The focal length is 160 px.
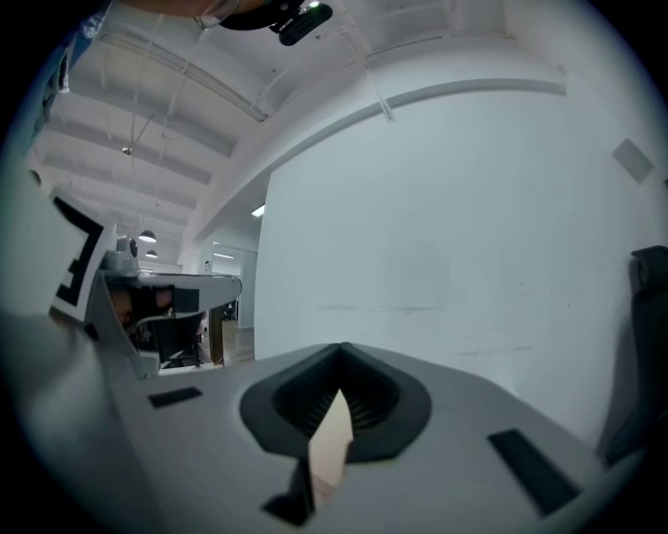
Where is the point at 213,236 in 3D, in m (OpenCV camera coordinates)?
(-3.511, -0.826, 3.754)

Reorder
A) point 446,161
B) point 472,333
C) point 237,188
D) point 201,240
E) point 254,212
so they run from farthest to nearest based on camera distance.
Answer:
point 254,212 → point 201,240 → point 237,188 → point 446,161 → point 472,333

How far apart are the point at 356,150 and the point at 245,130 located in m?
2.75

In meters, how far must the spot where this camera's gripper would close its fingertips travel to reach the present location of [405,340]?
0.51

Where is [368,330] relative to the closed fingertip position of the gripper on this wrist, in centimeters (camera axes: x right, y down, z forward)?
(12.9, 19.9, 47.4)

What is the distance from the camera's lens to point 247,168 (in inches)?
60.42

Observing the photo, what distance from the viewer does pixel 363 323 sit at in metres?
0.60

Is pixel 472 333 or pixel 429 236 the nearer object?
pixel 472 333

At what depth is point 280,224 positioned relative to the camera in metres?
1.00

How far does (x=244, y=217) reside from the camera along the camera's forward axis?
4.11 metres

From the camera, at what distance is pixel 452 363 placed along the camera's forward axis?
1.321ft

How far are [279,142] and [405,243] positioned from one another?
4.928ft

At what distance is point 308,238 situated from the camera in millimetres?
834

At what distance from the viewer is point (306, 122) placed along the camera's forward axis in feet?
3.42

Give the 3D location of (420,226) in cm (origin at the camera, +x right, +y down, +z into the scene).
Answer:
(30.7, -14.3, 53.9)

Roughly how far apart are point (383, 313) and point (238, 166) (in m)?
2.58

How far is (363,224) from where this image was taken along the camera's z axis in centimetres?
66.6

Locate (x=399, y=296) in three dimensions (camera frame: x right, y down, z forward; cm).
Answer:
(22.3, 11.4, 54.3)

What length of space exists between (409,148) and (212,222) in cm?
291.4

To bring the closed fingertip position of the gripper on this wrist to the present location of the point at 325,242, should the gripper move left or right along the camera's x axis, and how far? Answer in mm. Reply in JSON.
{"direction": "left", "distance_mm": 54}

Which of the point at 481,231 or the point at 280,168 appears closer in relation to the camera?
the point at 481,231

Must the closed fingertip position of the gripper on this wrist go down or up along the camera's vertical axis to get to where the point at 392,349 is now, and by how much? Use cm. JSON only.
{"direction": "down", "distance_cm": 25.7}

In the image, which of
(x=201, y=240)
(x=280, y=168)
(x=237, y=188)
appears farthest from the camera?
(x=201, y=240)

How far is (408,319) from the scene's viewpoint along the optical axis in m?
0.51

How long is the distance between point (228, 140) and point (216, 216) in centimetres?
167.8

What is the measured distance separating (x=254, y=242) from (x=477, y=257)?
5.14 meters

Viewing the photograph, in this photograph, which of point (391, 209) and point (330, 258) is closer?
point (391, 209)
